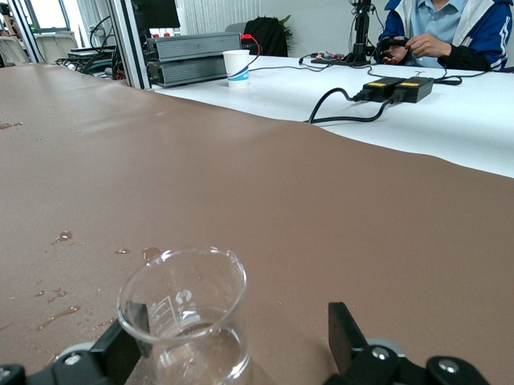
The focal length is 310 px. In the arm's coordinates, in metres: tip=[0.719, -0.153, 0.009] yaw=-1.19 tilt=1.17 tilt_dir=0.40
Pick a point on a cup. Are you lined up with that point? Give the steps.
Cup: pixel (179, 304)
Going straight down, the gripper lands at: (240, 323)
Gap right in the image: about -0.036 m
Gap up in the image: about 0.012 m
Image right, in the arm's axes = (cos(yaw), sin(yaw)) = (cos(-1.19), sin(-1.19)) = (0.372, -0.928)
Image up, in the arm's axes = (-sin(yaw), cos(yaw)) = (0.928, 0.372)
Move = gap right * image right + gap up * image up = -0.036 * (0.372, -0.928) + 0.012 * (0.928, 0.372) = (-0.002, 0.038) m
Goal = tip + move = (0.719, -0.153) + (-0.002, 0.038) = (0.717, -0.115) m
Length of the move = sqrt((-0.002)^2 + 0.038^2) = 0.038 m
Lined up (within 0.02 m)? 0.038 >= 0.02, so no
